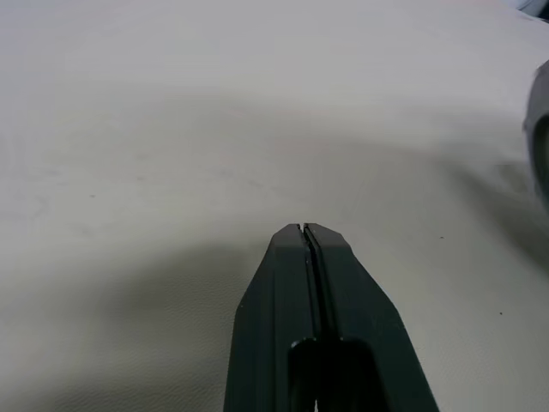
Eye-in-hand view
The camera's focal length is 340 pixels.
**Question:** How long would a straight line from point (91, 332) to point (125, 274) be in centimeters? Answer in JSON.
**Answer:** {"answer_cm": 1.9}

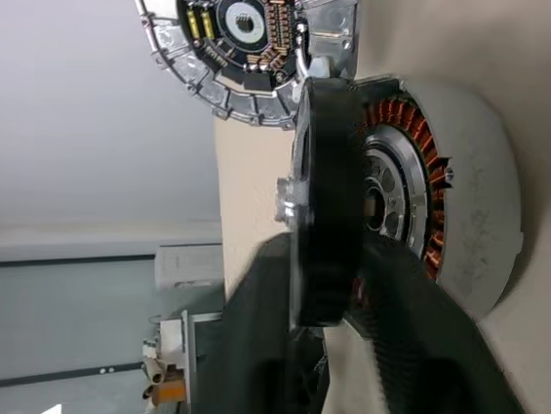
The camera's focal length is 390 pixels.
**Question:** How long would a straight line from point (344, 389) to point (431, 171) be in centimeters? Answer in JSON.
**Answer:** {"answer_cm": 16.6}

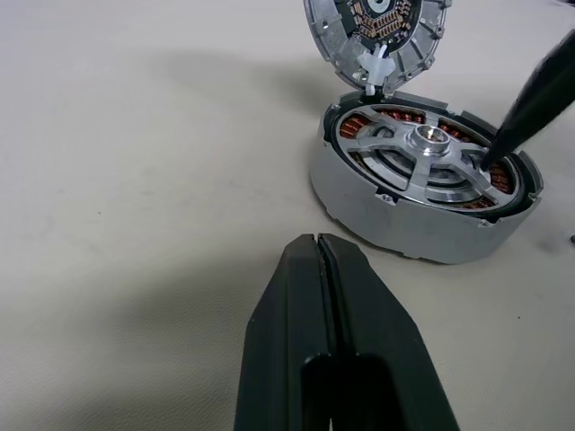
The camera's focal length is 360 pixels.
**Question:** How long would a straight line from point (111, 256) to point (185, 225) be in centimeters? Answer in JSON.
**Answer:** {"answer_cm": 2.7}

